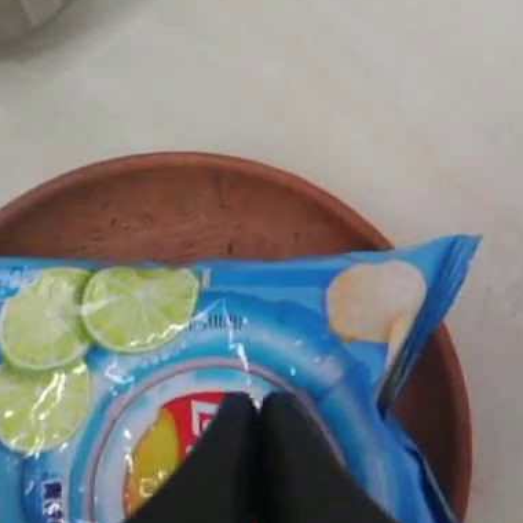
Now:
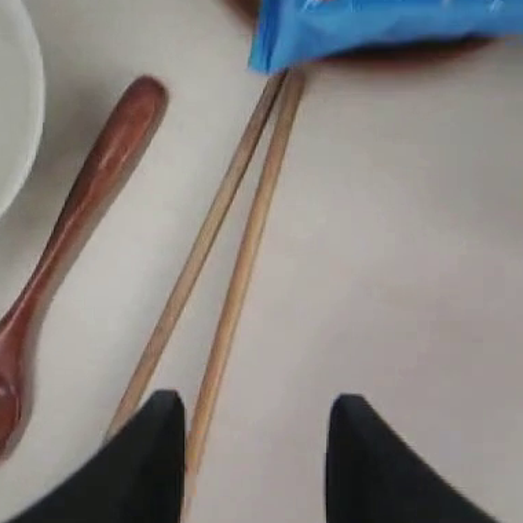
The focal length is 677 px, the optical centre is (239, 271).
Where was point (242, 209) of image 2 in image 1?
out of view
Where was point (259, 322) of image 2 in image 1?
out of view
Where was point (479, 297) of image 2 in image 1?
out of view
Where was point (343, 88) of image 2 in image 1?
out of view
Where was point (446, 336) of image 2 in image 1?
out of view
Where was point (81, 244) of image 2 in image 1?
out of view
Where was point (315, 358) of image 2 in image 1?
out of view
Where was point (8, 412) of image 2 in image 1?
out of view
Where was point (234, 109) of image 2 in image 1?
out of view
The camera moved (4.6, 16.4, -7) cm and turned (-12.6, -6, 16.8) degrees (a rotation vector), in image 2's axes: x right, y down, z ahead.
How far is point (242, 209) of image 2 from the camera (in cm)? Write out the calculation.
Match in image 1: out of view, so can't triangulate
Depth: about 26.8 cm
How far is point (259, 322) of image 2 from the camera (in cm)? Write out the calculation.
Match in image 1: out of view, so can't triangulate
Depth: about 26.8 cm
